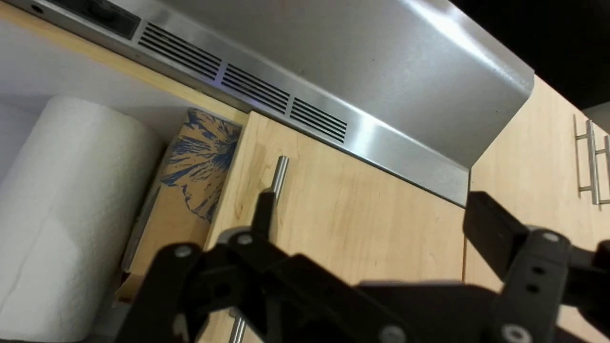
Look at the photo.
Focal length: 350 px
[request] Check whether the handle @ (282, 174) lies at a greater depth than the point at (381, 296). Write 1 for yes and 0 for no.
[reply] 1
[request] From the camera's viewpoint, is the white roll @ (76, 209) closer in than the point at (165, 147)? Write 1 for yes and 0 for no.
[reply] 1
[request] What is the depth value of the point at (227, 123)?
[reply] about 0.417 metres
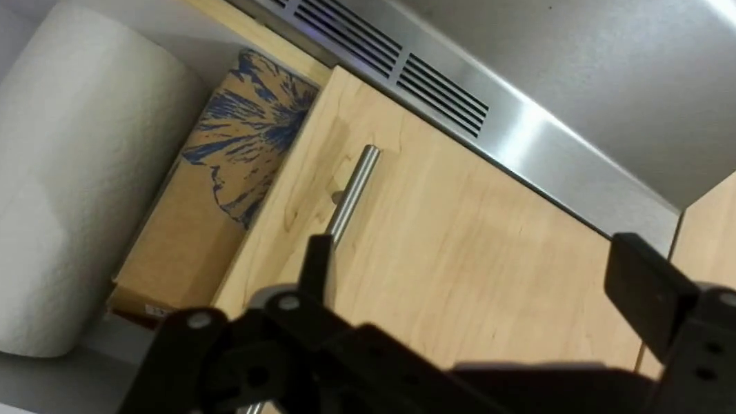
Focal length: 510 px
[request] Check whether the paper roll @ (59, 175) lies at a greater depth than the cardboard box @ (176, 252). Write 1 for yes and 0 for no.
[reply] 1
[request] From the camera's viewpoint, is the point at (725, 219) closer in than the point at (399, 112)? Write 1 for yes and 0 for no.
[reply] 0
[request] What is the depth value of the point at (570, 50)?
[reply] about 0.383 metres
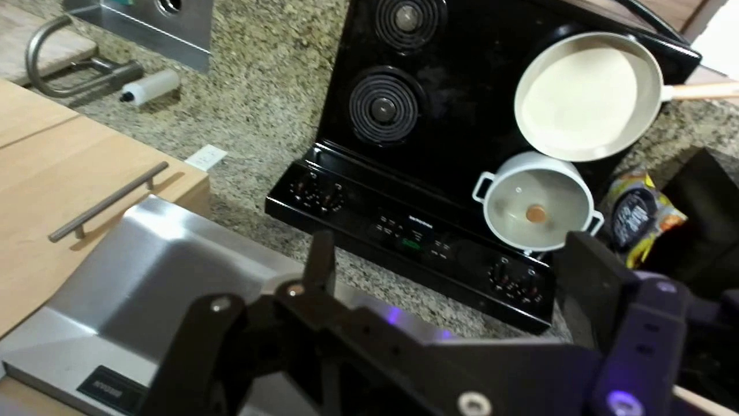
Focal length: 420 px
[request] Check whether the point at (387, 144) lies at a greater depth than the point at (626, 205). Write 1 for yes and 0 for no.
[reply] 1
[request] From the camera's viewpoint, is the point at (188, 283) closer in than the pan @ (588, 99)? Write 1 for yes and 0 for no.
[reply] 1
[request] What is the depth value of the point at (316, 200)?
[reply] about 1.080 metres
